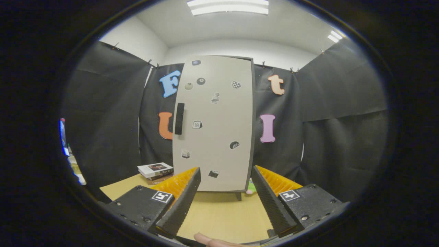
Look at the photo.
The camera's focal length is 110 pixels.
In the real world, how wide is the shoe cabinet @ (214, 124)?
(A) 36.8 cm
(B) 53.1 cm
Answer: (A)
